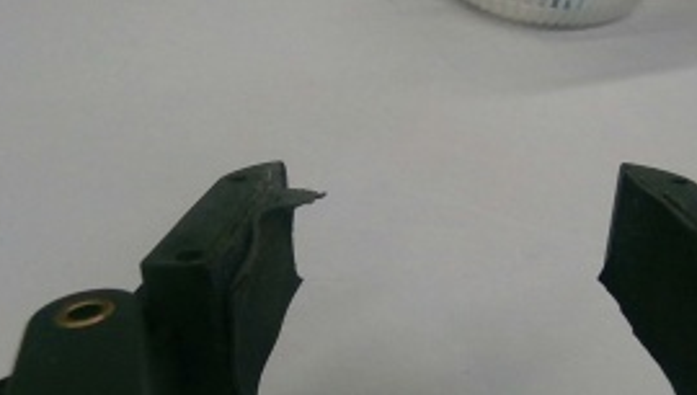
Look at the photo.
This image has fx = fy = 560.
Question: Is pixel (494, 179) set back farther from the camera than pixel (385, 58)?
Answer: No

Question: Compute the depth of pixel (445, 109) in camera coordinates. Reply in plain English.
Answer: I'd say 9.4 inches.

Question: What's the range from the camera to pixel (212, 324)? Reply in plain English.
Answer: 3.1 inches from the camera.

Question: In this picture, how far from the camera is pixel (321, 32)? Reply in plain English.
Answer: Estimated at 10.9 inches.

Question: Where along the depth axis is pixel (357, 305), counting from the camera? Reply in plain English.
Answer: About 6.5 inches from the camera.

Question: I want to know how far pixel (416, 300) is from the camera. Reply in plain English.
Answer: Maybe 6.6 inches.

